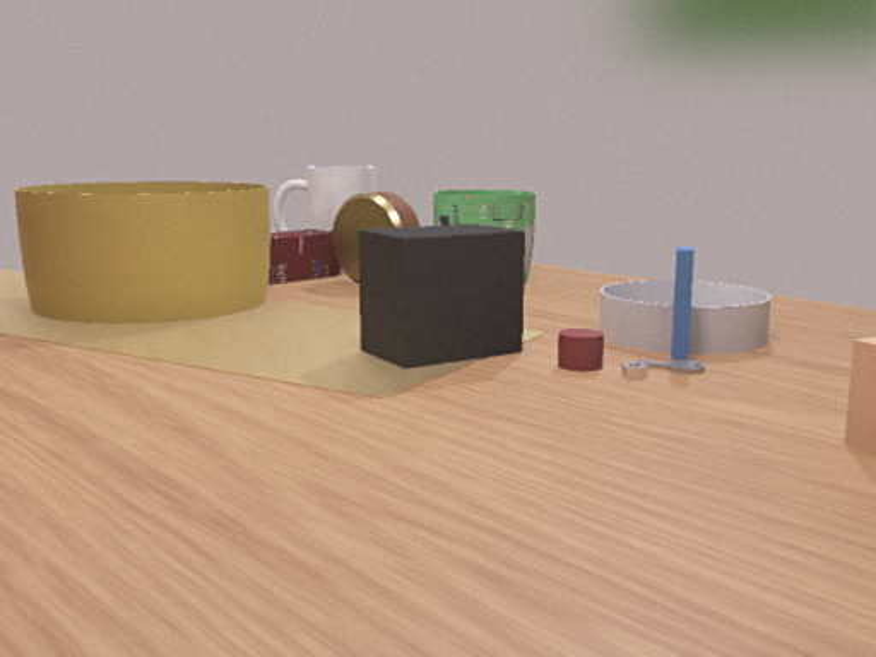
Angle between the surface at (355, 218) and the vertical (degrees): 0
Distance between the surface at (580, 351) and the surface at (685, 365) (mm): 63
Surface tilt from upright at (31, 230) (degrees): 1
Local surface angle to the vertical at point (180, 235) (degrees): 1
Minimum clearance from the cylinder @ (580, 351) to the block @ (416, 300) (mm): 31
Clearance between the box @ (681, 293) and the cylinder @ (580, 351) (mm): 46
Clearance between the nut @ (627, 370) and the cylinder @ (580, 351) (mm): 16
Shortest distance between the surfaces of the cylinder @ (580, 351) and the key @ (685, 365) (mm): 20
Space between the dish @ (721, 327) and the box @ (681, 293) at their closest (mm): 6
